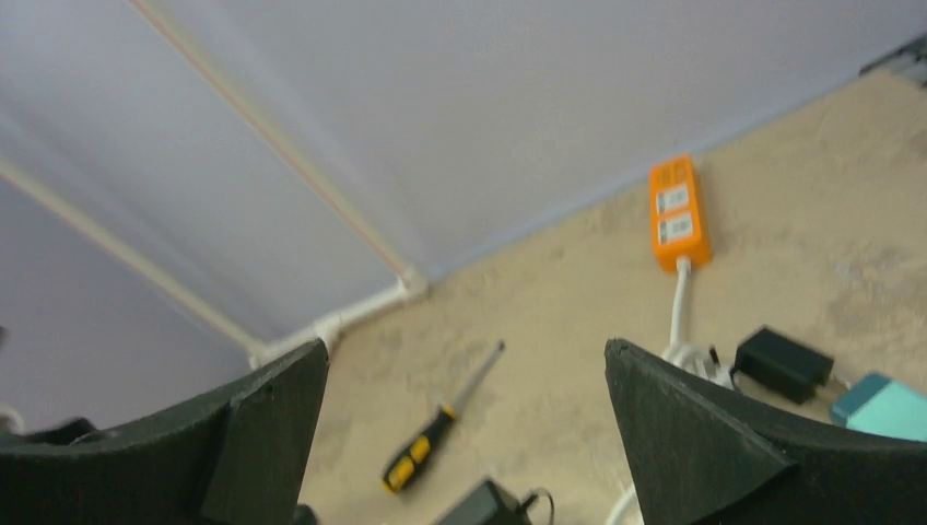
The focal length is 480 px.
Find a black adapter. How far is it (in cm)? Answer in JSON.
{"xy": [783, 363], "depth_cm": 31.9}
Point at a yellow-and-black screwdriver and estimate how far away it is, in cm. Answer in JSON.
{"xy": [403, 470], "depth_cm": 47.2}
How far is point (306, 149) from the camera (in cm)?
68.2
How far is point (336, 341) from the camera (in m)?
0.799
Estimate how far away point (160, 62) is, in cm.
61.1
